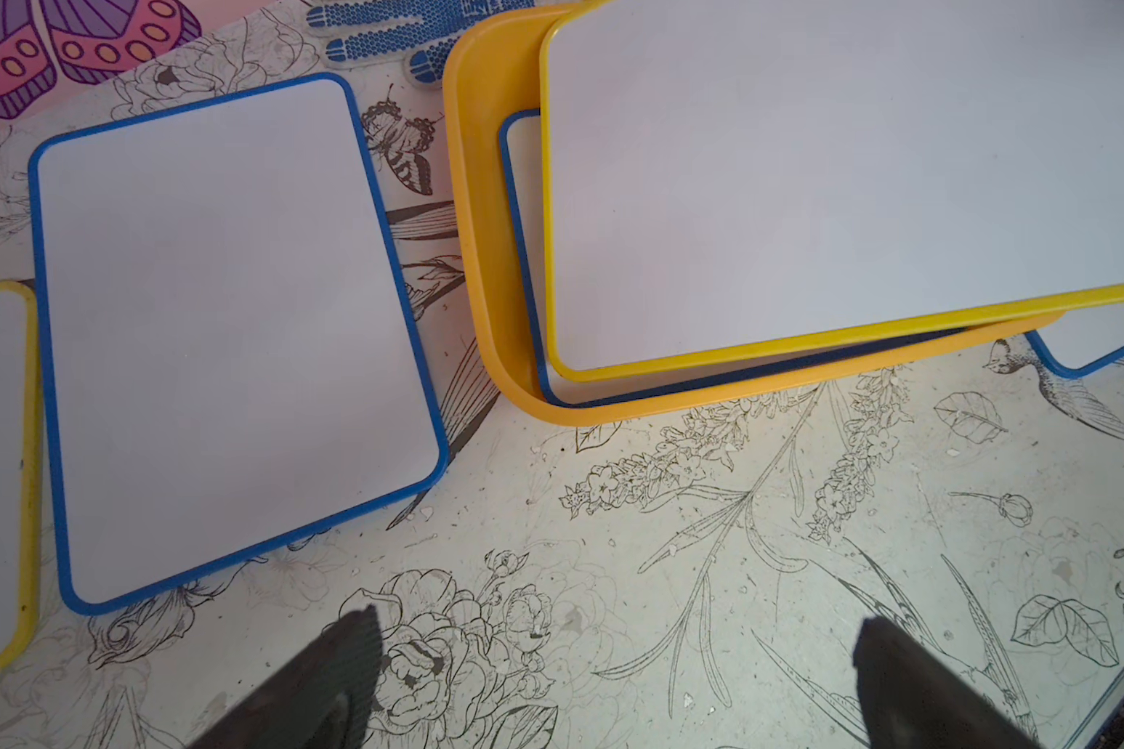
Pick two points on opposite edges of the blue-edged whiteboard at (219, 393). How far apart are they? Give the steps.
Real span ≈ 29.9 cm
Endpoints: (145, 117), (262, 549)
Apparent span = √((262 - 145)² + (549 - 117)²) = 448 px
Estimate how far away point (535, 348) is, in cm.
30.1
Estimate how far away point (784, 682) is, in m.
0.278
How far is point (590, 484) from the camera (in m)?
0.300
